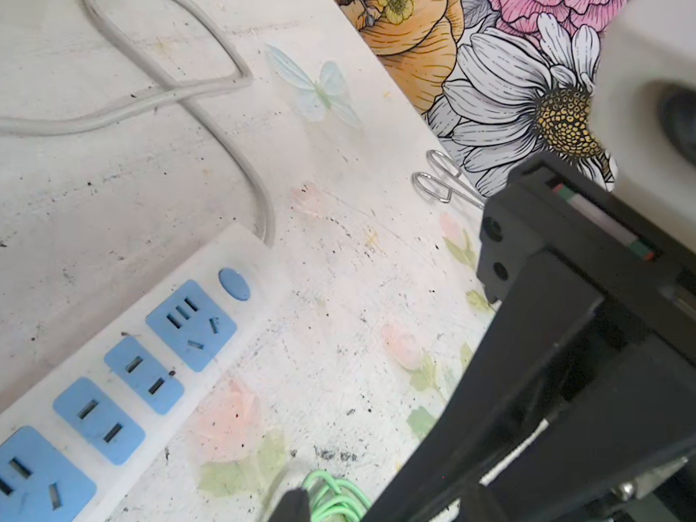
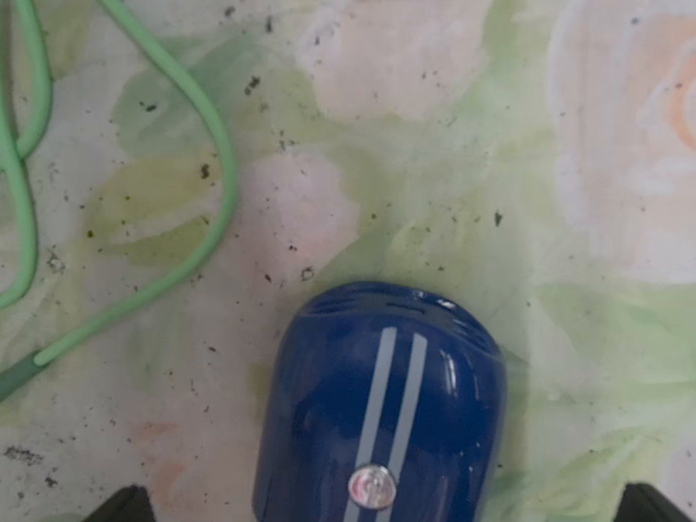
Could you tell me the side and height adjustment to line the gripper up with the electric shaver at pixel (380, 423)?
Left: 0.2 cm / up: 1.2 cm.

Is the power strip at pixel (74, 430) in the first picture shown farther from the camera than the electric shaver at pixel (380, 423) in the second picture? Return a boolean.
True

